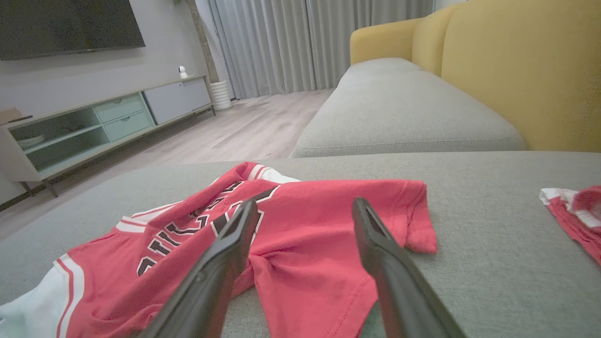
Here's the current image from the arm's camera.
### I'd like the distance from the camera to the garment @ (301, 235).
It's about 20.6 cm away.

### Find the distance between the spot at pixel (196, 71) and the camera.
It's 322.9 cm away.

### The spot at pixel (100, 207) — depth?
Around 40.2 cm.

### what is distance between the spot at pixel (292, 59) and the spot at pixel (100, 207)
It's about 367.6 cm.

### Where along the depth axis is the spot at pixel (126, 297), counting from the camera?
It's about 18.5 cm away.

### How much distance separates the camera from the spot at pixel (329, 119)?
About 73.0 cm.

